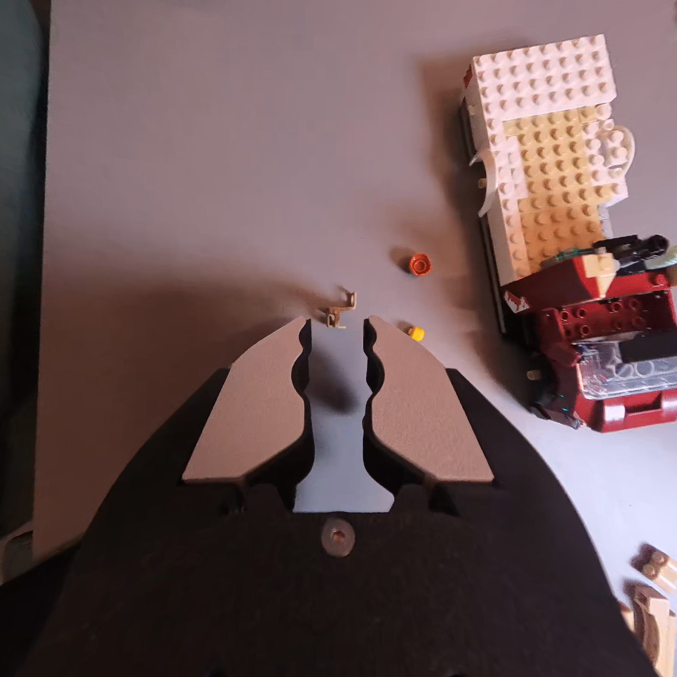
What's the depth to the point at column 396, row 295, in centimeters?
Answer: Approximately 15.9 centimeters
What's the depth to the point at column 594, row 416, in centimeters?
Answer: Approximately 12.3 centimeters
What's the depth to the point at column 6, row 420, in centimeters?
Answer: Approximately 15.5 centimeters
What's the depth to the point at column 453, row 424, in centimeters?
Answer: Approximately 7.5 centimeters
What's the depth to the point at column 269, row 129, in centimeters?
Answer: Approximately 16.3 centimeters
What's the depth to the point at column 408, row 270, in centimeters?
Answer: Approximately 16.0 centimeters
